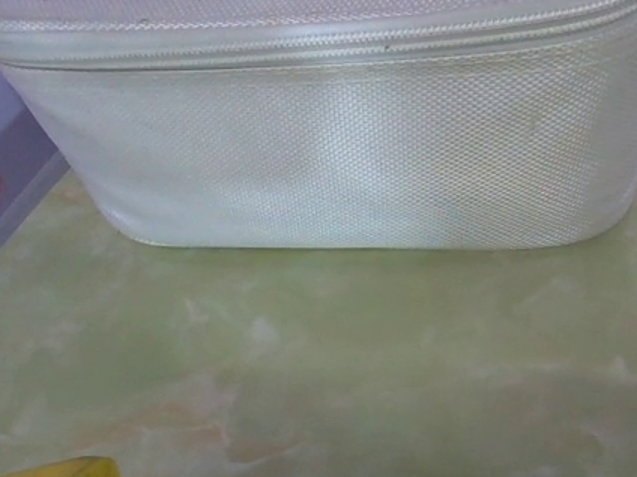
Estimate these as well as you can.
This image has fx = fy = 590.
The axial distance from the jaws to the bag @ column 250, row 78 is 4.0 in.
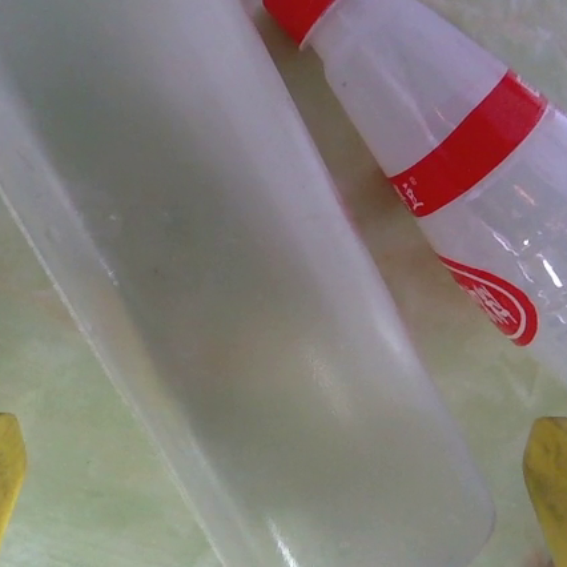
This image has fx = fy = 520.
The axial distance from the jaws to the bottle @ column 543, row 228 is 2.1 in.
